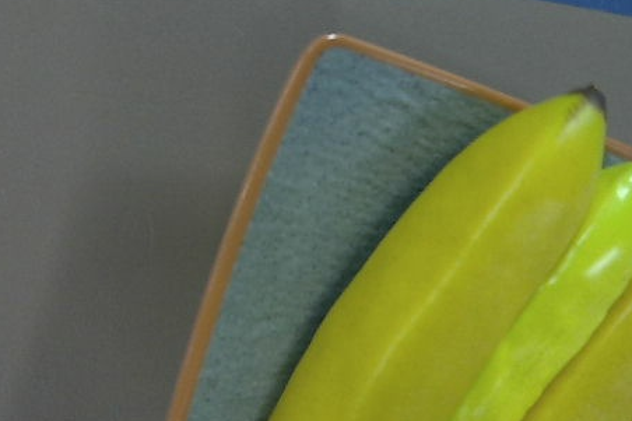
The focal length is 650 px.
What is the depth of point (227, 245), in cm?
16.0
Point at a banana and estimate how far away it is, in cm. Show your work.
Location: (400, 346)
Endpoints: (375, 248), (503, 333)
Size in pixels = √((503 - 375)² + (333 - 248)²) = 154 px
Physical size ≈ 4.0 cm
Distance = focal length × physical size / size in pixels = 650 × 4.0 / 154 = 16.9 cm
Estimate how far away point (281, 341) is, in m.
0.175
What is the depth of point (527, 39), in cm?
27.5
